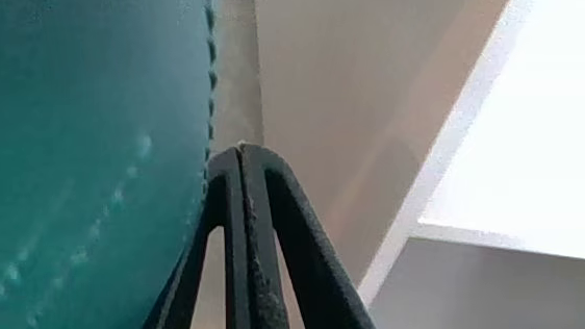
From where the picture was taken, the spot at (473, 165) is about 587 mm away.
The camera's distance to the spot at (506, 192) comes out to 601 mm.
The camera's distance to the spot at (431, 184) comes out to 542 mm.
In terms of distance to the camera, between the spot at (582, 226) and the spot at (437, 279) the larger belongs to the spot at (437, 279).
